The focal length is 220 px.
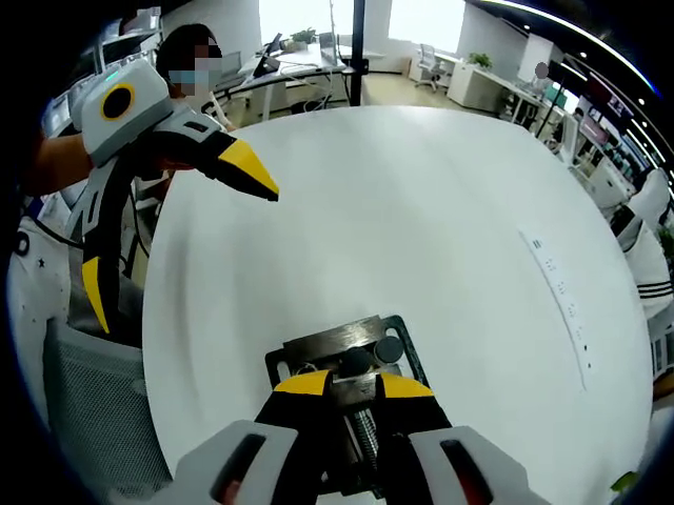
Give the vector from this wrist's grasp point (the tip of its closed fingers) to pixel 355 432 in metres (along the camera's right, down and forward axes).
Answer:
(0.002, 0.069, 0.011)

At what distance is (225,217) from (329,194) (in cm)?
15.1

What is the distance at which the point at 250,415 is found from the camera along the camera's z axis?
0.533 feet

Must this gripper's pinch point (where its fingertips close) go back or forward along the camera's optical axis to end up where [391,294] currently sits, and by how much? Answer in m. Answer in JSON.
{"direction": "forward", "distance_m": 0.102}

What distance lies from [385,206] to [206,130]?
0.231m

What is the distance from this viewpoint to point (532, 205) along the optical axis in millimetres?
317

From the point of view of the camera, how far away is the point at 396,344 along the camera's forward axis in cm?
14.3

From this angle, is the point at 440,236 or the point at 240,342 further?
the point at 440,236

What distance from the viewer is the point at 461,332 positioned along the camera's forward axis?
0.678 ft

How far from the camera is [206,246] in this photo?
254 mm

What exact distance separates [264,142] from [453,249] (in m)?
0.393

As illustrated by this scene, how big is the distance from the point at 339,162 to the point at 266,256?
0.196 meters

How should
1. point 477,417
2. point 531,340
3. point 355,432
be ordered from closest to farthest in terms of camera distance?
1. point 355,432
2. point 477,417
3. point 531,340

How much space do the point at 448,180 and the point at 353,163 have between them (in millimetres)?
159

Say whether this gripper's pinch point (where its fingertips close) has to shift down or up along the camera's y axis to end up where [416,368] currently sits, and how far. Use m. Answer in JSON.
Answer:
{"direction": "down", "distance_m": 0.035}

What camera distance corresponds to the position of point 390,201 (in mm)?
293

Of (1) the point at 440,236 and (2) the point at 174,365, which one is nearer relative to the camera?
(2) the point at 174,365

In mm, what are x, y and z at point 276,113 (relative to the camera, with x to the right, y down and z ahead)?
(-804, -1721, 2015)

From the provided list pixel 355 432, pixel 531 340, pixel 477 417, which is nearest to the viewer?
pixel 355 432

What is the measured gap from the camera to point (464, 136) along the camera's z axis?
42.2 cm

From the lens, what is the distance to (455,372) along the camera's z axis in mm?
186

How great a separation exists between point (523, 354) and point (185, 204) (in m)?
0.539

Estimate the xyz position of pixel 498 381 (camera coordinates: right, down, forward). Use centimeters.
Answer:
(16.6, 12.8, 17.7)

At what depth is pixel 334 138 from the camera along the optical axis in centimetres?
37.7

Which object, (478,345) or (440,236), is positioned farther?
(440,236)

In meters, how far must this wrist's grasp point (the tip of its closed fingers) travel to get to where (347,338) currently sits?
0.037

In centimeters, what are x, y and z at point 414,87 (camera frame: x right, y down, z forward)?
(108.2, -284.8, 263.6)
